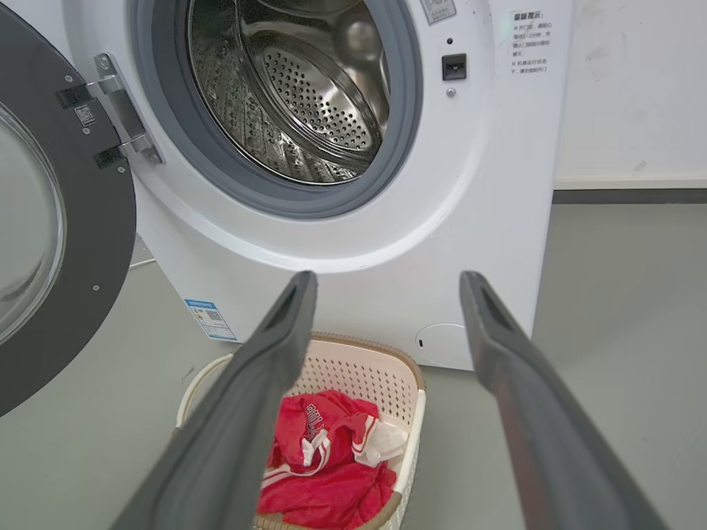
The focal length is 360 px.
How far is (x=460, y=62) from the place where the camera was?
1.085 feet

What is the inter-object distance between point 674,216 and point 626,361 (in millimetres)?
502

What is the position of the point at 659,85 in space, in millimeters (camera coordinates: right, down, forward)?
(671, -396, 725)

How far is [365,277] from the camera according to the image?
0.52 m

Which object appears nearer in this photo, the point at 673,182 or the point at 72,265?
the point at 72,265

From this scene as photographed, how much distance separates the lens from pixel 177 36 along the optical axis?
45.1 centimetres

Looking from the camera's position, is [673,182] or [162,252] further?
[673,182]

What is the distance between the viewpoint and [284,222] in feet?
1.73

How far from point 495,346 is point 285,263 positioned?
495mm

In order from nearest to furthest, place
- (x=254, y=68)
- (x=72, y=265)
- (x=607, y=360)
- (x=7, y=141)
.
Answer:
(x=7, y=141) → (x=72, y=265) → (x=607, y=360) → (x=254, y=68)

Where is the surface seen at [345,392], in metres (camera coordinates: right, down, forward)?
(-0.013, 0.212, 0.608)

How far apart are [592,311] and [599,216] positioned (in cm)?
34.5

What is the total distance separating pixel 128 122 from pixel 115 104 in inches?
0.99

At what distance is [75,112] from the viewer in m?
0.43

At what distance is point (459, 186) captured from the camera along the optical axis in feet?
1.30

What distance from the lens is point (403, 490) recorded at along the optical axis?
1.195 ft

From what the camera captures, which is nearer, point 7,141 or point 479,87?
point 479,87

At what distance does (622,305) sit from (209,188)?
0.76m

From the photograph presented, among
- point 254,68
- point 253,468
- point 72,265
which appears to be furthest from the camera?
point 254,68

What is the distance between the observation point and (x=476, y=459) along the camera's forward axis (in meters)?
0.51

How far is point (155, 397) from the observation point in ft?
2.41

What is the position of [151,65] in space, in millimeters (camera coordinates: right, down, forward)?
(-239, -236, 437)

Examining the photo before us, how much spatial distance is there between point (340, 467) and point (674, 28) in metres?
1.02
